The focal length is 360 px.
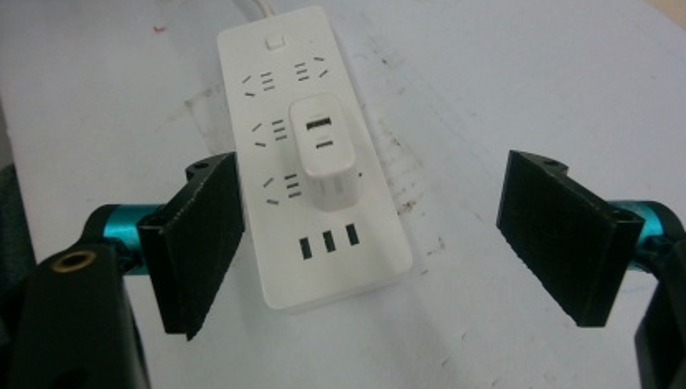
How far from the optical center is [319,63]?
0.834 ft

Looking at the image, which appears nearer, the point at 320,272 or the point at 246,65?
the point at 320,272

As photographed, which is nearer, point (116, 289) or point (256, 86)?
point (116, 289)

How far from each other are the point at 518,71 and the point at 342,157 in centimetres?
18.3

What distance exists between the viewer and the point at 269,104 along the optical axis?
24.5 cm

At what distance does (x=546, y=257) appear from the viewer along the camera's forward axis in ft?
0.302

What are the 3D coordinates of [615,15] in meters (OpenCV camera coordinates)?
(0.218, -0.143, 0.284)

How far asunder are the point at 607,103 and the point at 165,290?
0.995 ft

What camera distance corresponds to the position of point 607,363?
0.196 metres

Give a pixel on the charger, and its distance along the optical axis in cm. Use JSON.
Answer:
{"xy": [320, 149], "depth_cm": 17.6}

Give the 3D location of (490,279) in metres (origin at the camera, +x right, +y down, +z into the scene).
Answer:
(0.090, 0.052, 0.218)

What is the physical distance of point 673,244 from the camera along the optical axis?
74mm

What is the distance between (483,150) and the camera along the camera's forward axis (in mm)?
251

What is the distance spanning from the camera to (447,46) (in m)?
0.287

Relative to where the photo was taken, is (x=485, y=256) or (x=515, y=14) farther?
(x=515, y=14)

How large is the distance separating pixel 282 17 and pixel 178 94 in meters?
0.105

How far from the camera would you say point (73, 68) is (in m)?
0.313

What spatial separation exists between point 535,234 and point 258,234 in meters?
0.153
